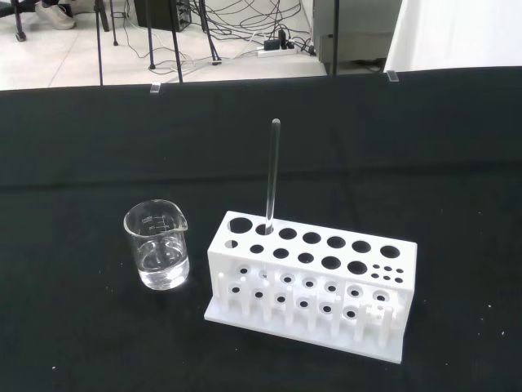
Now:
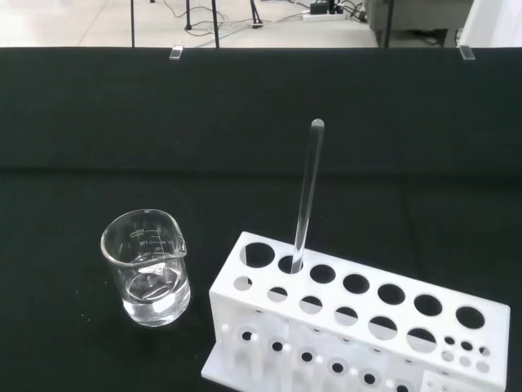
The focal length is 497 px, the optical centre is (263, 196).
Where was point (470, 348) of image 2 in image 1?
[390, 269]
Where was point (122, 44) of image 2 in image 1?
[90, 85]
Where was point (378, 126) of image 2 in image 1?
[325, 135]
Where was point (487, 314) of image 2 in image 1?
[401, 249]
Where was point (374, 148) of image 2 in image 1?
[323, 152]
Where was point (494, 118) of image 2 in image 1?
[414, 125]
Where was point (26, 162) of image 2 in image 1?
[41, 180]
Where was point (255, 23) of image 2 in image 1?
[215, 60]
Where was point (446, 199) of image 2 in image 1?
[379, 186]
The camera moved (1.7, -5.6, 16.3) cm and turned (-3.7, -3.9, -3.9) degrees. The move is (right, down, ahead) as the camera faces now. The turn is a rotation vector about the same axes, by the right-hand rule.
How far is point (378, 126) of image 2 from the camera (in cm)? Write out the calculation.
Match in image 1: (325, 135)
Lens distortion: small
Corrected for the turn = (325, 135) rotated by (3.7, 3.9, 3.9) degrees = (366, 107)
Parallax in y = 107 - 126 = -19 px
Pixels from centre = 107 - 196 = -89 px
Depth = (focal length * move down - pixels from centre * move ahead) / parallax = (497 * (-5.6) - (-89) * 16.3) / (-19) = (-2783.2 - (-1450.7)) / (-19) = -1332.5 / (-19) = 70.1 cm
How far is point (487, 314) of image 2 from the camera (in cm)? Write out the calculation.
Match in image 1: (401, 249)
Lens distortion: small
Corrected for the turn = (401, 249) rotated by (3.7, 3.9, 3.9) degrees = (434, 228)
Parallax in y = 228 - 314 = -86 px
Pixels from centre = 228 - 196 = 32 px
Depth = (focal length * move down - pixels from centre * move ahead) / parallax = (497 * (-5.6) - 32 * 16.3) / (-86) = (-2783.2 - 521.6) / (-86) = -3304.8 / (-86) = 38.4 cm
